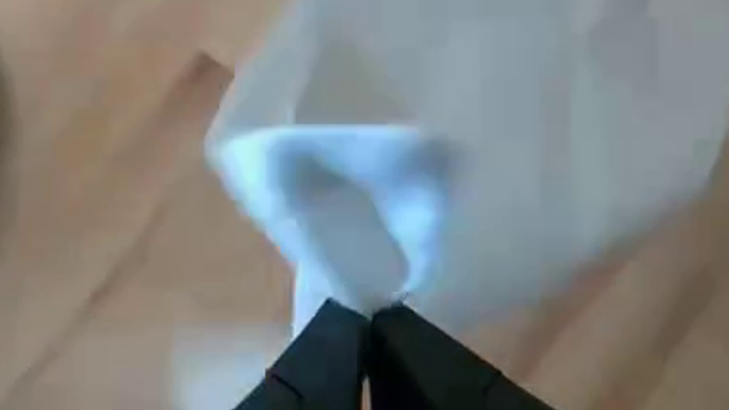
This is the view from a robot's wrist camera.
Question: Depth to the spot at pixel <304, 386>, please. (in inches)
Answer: Looks like 2.7 inches.

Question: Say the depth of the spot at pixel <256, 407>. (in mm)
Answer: I'd say 63 millimetres.

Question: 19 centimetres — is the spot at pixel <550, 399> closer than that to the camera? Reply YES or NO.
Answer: NO.

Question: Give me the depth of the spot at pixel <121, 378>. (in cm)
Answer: Roughly 31.9 centimetres from the viewpoint.

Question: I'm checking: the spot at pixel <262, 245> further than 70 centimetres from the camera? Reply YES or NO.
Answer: NO.

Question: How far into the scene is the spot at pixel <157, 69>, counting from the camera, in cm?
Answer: Depth: 36.3 centimetres.

